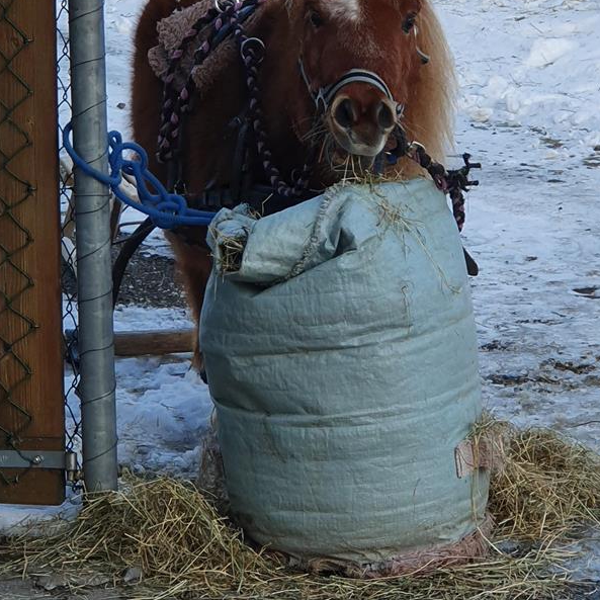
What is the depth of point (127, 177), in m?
3.322
